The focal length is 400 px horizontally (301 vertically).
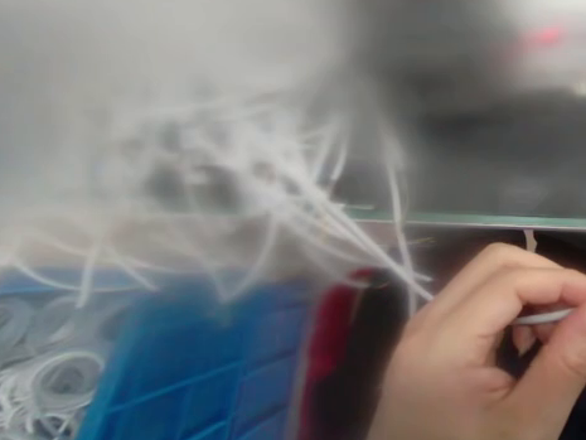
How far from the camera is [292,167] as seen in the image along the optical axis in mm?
311

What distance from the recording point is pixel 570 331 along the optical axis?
14.5 centimetres

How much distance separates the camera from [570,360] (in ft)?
0.465

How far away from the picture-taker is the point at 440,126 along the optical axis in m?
0.280

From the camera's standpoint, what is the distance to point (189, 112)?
33.6cm

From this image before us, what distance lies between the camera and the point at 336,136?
0.308 meters

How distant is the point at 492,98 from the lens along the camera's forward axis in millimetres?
266
